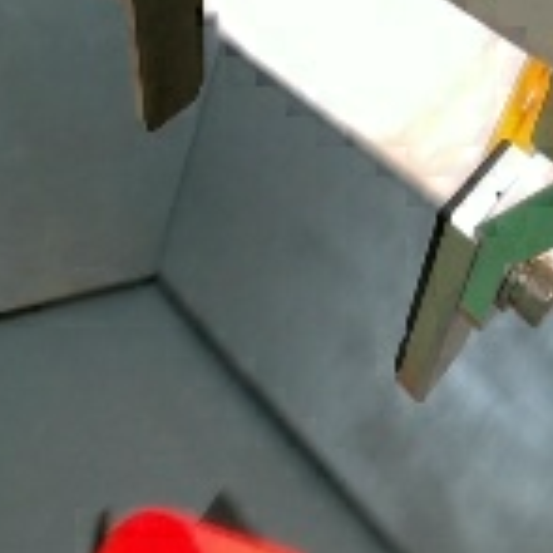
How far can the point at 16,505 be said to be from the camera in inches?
13.27

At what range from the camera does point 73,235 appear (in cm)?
49.3

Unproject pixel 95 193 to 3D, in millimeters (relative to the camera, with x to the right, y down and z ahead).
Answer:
(-159, -54, 515)

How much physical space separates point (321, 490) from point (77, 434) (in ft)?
0.617

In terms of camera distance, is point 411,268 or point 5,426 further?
point 411,268

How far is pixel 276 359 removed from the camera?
0.503 metres

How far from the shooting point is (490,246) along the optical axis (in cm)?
10.2

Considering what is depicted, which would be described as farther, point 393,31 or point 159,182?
point 393,31

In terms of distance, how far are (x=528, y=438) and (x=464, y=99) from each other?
27.6 centimetres

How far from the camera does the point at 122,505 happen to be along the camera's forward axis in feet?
1.212

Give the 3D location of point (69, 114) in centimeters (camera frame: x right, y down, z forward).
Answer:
(-17.7, -10.4, 50.3)

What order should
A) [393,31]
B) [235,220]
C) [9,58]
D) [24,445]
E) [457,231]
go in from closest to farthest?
[457,231] < [24,445] < [9,58] < [235,220] < [393,31]

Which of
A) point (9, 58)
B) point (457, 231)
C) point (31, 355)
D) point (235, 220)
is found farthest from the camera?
point (235, 220)

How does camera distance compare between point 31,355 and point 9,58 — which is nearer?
point 31,355

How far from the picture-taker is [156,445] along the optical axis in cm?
41.8

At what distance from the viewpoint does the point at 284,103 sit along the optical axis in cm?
60.6

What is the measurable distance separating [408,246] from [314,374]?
0.393 ft

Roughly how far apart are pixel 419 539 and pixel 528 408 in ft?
0.373

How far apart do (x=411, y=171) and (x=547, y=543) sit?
32.1cm

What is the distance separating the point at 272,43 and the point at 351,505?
46.3 centimetres

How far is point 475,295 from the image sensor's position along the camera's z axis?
0.107 metres

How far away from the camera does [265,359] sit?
50.5 centimetres

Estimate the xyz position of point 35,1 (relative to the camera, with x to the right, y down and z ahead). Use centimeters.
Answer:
(-20.0, -17.1, 49.0)
